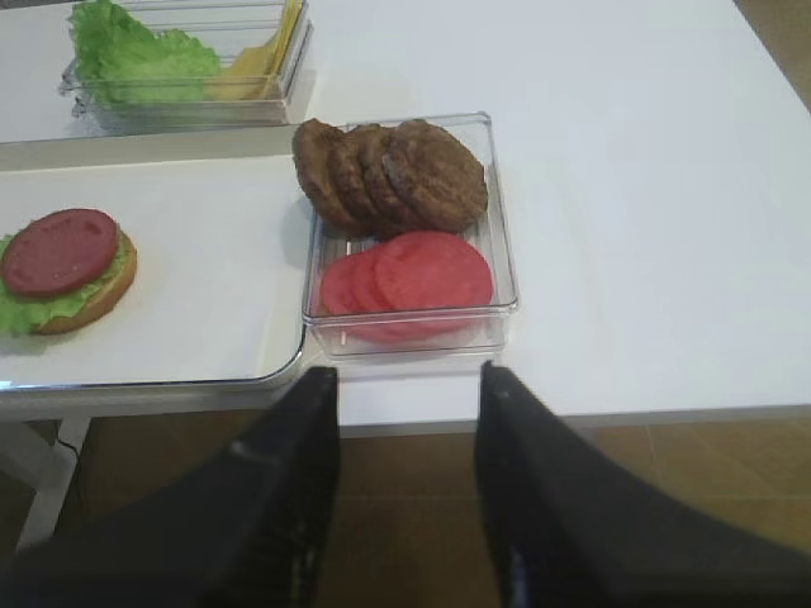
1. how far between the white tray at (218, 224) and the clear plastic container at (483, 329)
235 millimetres
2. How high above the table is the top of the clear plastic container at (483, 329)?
49 millimetres
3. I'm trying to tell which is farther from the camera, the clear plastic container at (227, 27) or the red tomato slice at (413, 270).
The clear plastic container
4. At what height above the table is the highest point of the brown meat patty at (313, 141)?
78 millimetres
